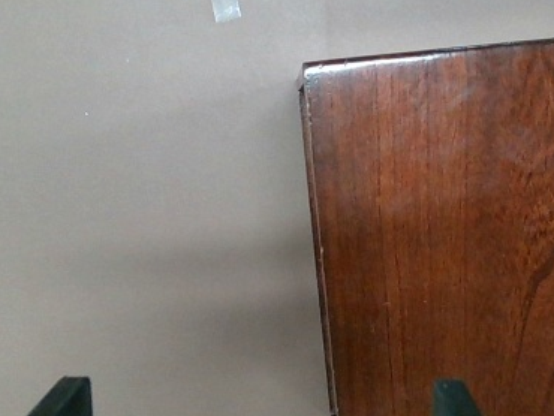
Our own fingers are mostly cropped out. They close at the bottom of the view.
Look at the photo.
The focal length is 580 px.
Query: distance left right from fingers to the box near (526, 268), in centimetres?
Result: 15.5 centimetres right.
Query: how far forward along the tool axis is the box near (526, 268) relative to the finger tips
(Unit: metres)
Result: About 0.191 metres.
